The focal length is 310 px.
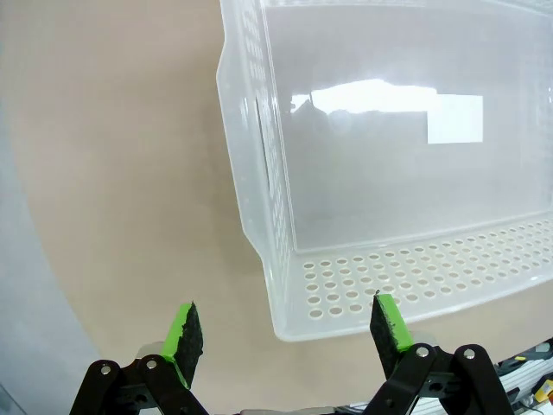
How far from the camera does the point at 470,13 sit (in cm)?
17.1

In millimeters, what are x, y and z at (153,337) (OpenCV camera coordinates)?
(-108, 114, 261)

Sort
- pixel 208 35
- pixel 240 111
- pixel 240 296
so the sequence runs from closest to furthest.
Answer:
pixel 240 111
pixel 208 35
pixel 240 296

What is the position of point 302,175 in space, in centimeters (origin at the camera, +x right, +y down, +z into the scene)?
(2.3, -2.7, 21.4)

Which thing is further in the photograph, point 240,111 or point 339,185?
point 339,185

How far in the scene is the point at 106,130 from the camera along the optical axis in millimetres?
190

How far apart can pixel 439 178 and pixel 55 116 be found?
0.965ft

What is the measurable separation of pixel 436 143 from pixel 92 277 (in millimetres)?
297

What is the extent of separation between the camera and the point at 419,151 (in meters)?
0.21

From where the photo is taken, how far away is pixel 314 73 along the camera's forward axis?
7.40 inches

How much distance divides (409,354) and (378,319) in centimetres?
3.1

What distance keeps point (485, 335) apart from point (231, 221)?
342 mm

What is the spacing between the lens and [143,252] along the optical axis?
227mm

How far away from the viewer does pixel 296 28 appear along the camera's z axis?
0.576 ft

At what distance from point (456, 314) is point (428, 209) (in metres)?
0.14

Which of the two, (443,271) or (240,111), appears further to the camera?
(443,271)

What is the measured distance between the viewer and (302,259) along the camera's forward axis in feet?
0.75

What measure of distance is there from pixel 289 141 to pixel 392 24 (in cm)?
11.2

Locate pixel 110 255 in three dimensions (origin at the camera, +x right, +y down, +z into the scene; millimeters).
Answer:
(-127, 33, 227)

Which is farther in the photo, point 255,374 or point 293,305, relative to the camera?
point 255,374

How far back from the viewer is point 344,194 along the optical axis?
22.1 cm

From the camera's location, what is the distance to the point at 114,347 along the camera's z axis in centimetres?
26.5

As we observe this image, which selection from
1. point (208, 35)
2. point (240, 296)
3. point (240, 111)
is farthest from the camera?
point (240, 296)
